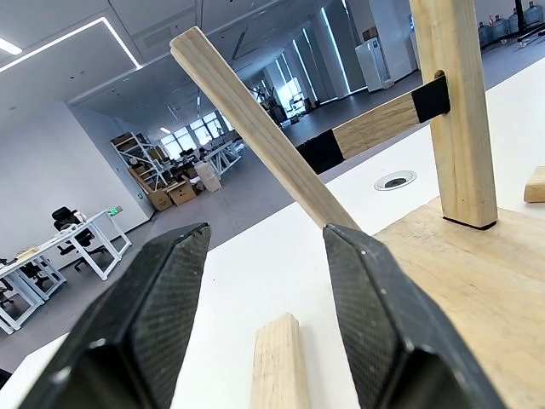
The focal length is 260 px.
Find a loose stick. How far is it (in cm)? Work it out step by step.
Location: (278, 365)
Edge pixels: (253, 360), (304, 360)
Size in pixels = 304 - 253 = 51 px
True size ~ 3.8 cm
Distance from the camera = focal length * true size / size in pixels = 260 * 3.8 / 51 = 19.4 cm
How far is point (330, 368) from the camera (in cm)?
18.8
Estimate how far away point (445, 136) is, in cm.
19.9
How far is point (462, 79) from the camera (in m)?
0.17
